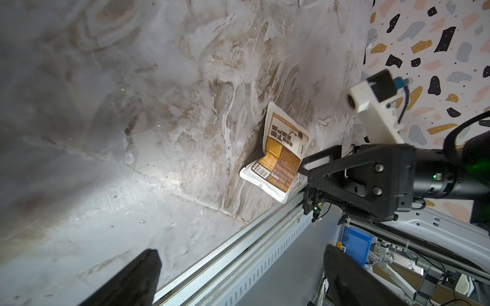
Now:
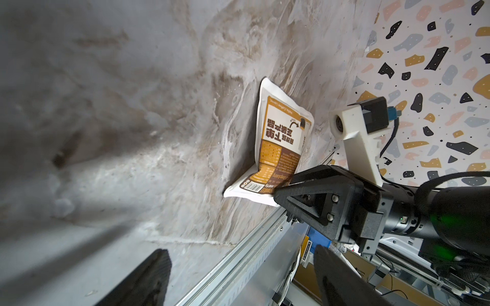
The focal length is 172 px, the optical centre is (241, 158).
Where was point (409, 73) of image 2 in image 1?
[418, 59]
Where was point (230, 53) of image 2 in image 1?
[220, 66]
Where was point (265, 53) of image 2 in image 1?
[248, 63]
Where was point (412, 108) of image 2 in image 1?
[429, 92]
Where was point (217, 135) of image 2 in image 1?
[218, 123]
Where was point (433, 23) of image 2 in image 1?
[433, 8]
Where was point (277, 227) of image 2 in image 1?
[293, 218]
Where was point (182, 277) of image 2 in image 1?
[202, 235]
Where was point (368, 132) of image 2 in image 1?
moved
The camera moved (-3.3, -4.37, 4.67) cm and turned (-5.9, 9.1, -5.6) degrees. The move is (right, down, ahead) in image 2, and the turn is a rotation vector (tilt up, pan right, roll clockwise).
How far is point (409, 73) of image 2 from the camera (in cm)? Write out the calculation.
Same point in image 1: (418, 59)
Lens distortion: small, but non-square pixels can throw off triangulation
Depth by eye ≈ 50.4 cm
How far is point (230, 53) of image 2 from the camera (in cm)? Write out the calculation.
Same point in image 1: (220, 66)
Lens distortion: small, but non-square pixels can throw off triangulation
Depth by eye ≈ 11.9 cm
